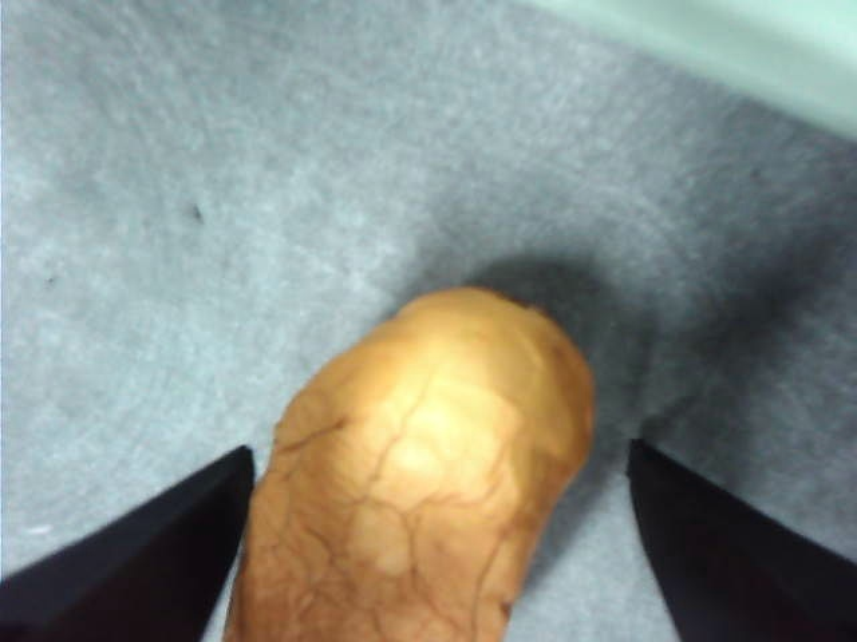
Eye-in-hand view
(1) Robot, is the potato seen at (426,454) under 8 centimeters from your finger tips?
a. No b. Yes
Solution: b.
